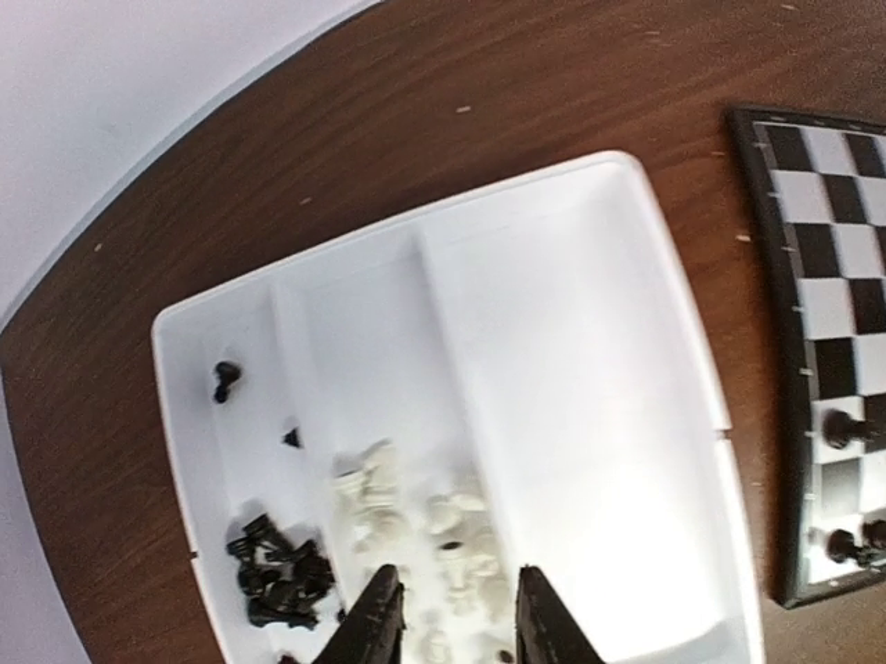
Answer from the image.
Operator: Is 30 cm more than the distance from the fingertips to the white tray at pixel (505,328)?
Robot: Yes.
Operator: Along the gripper's pointing direction, would the tiny black chessmen at pixel (291,580) lie beyond a 20 cm advance?
Robot: No.
Operator: left or right of the jaws: the black pawn at pixel (841,429)
Robot: right
Operator: sideways move needed to align with the black-and-grey chessboard at pixel (813,166) (centimeters)? Count right as positive.
Robot: 20.3
